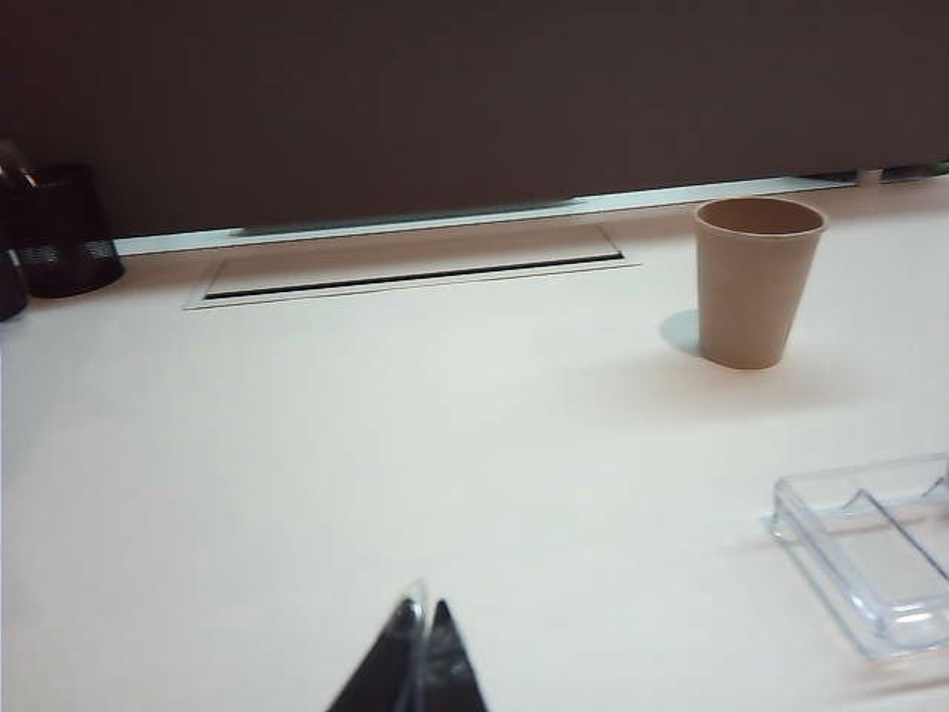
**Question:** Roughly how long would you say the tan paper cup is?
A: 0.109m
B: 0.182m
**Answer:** A

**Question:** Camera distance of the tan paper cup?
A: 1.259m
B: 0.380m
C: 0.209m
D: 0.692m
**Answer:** B

